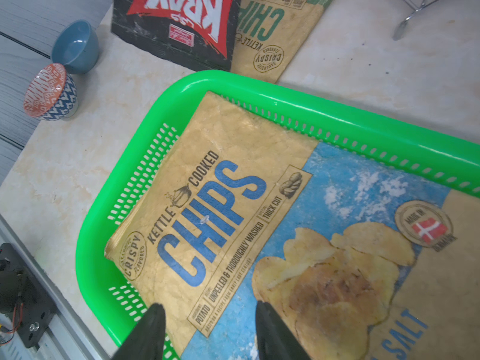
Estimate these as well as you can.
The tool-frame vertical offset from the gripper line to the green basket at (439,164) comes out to 4.2 cm up.
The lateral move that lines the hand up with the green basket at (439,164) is 15.6 cm right.
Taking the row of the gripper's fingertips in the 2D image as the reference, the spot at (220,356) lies below it.
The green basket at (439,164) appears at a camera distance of 13.9 cm.
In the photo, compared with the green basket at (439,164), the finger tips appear lower.
